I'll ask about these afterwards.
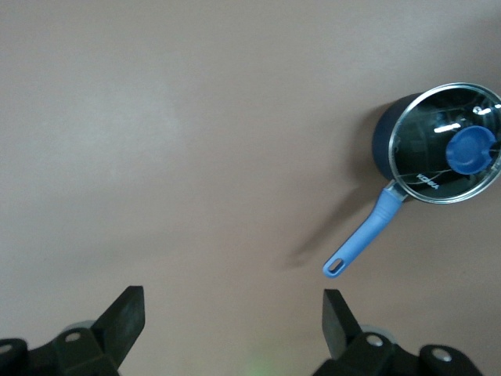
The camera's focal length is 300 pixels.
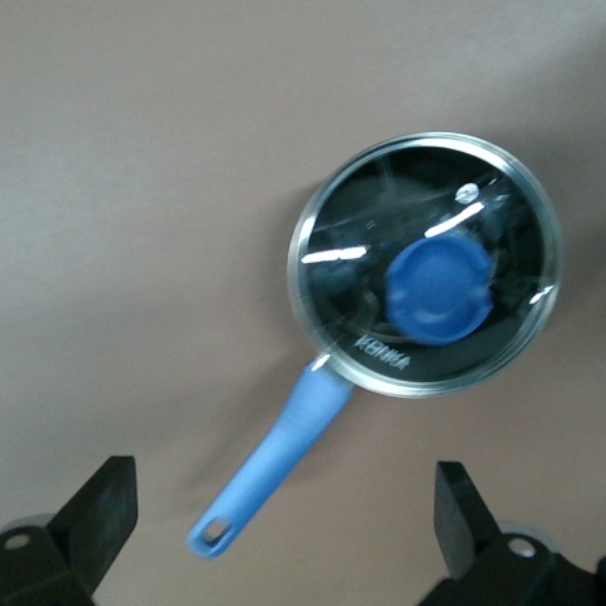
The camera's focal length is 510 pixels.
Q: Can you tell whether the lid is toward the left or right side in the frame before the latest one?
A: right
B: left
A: A
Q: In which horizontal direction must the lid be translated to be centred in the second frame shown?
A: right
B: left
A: B
